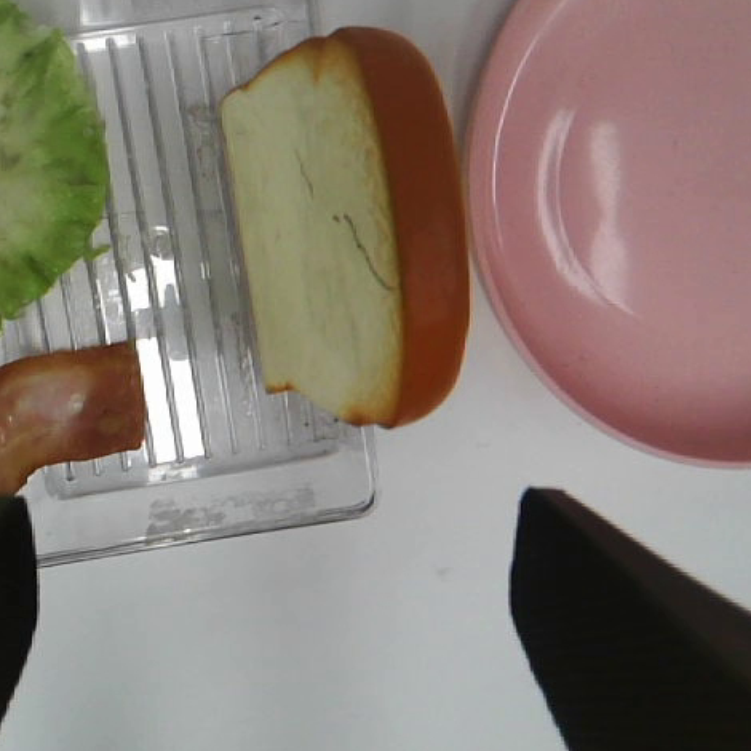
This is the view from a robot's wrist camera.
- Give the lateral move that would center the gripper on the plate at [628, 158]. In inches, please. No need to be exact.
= right: 5
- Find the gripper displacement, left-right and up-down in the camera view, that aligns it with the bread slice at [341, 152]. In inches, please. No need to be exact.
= right: 1, up: 2
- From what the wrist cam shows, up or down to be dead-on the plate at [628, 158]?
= up
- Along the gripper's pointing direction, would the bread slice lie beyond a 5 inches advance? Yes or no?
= No
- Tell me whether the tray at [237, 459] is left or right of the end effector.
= left
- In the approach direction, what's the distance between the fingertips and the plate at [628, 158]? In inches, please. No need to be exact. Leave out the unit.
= 8
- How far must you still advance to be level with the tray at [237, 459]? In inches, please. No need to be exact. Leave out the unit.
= 7
